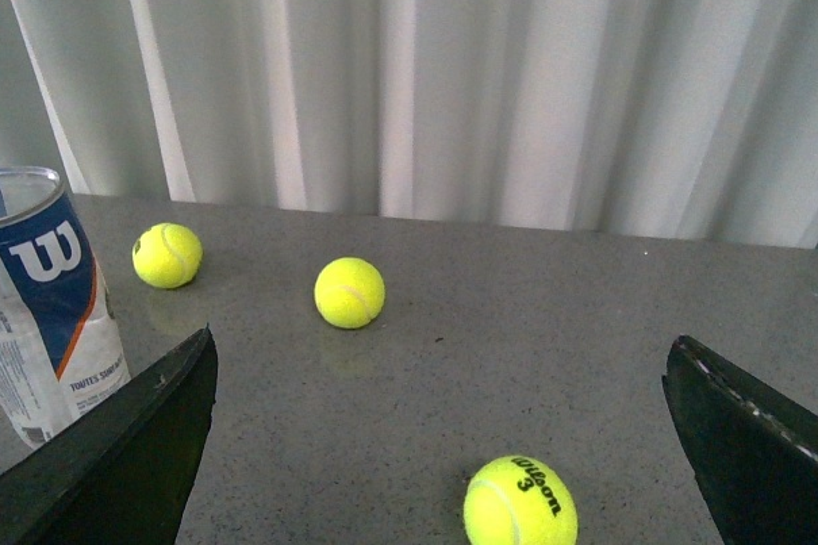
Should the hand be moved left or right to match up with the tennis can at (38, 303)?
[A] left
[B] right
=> A
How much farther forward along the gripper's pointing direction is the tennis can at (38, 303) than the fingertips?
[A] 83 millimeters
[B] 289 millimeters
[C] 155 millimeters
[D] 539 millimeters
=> C
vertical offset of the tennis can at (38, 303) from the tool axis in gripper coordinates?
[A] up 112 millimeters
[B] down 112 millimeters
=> B
